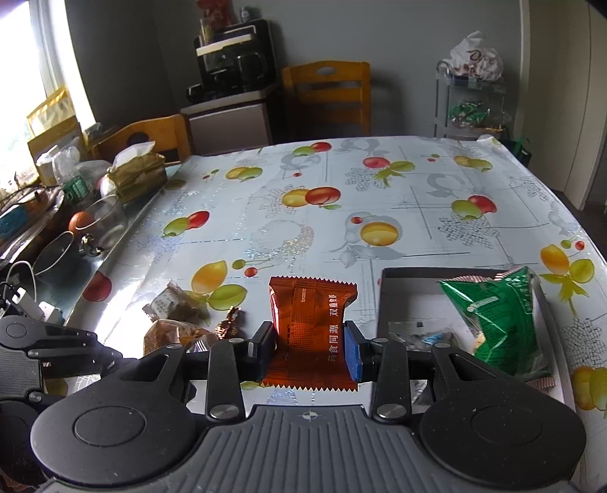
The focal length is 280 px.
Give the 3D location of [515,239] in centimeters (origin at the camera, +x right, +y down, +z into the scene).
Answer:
(30.6, -3.1, 34.1)

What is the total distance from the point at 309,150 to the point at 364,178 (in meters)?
0.19

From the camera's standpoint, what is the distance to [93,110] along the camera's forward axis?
787 millimetres

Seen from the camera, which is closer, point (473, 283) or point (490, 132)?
point (473, 283)

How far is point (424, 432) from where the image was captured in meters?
0.05

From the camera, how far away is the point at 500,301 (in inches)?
7.44

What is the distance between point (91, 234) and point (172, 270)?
7.57 inches

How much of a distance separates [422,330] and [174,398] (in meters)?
0.23

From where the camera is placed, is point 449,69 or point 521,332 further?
point 449,69

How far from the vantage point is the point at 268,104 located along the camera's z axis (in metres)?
1.10

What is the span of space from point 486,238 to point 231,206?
426mm

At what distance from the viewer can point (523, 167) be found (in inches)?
17.08

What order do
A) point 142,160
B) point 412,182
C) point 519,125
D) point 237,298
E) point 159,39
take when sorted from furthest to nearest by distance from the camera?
1. point 519,125
2. point 159,39
3. point 142,160
4. point 412,182
5. point 237,298

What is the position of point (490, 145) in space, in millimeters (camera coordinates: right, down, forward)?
(442, -282, 548)

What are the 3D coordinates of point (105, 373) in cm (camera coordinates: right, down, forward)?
(-13.3, 7.4, 13.8)

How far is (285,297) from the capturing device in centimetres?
14.7

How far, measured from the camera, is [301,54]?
1.14 meters

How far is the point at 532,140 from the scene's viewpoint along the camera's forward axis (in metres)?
1.38

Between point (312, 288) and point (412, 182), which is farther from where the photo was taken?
point (412, 182)

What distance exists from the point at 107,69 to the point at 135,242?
105.2cm

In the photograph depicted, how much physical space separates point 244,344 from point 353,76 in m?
1.39

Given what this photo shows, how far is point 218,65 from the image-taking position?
109.5 centimetres

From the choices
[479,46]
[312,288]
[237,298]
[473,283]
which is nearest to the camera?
[312,288]
